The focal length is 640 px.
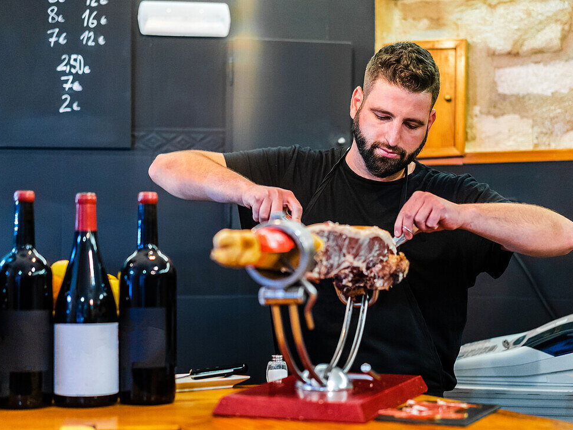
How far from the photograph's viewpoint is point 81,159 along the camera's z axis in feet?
8.25

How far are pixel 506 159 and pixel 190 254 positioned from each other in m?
1.31

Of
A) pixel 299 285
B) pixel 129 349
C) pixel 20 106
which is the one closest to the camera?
pixel 299 285

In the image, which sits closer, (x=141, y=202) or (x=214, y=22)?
(x=141, y=202)

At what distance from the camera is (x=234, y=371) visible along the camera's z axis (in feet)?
4.33

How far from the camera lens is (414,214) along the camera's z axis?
4.34 ft

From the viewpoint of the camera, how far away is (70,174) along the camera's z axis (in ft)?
8.22

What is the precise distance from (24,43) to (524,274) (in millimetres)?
2131

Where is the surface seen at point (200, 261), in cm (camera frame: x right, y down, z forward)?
(-35, 19, 255)

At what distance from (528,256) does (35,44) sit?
2.09 meters

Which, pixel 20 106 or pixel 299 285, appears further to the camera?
pixel 20 106

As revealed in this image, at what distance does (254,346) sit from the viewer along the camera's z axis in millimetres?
2524

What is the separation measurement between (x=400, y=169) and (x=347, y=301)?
733 mm

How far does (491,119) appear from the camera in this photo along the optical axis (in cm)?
255

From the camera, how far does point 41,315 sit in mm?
1016

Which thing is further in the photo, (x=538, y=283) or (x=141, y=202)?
(x=538, y=283)

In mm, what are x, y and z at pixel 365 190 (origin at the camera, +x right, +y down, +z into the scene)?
(225, -68, 1804)

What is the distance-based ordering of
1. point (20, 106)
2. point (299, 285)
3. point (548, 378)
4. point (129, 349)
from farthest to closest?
point (20, 106) → point (548, 378) → point (129, 349) → point (299, 285)

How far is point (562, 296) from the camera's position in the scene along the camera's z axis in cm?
246

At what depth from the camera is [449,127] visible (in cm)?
256

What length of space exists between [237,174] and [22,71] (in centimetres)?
133

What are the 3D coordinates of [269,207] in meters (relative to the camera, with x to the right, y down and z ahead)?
(-0.03, -0.01, 1.27)

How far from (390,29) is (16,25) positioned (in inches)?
58.3
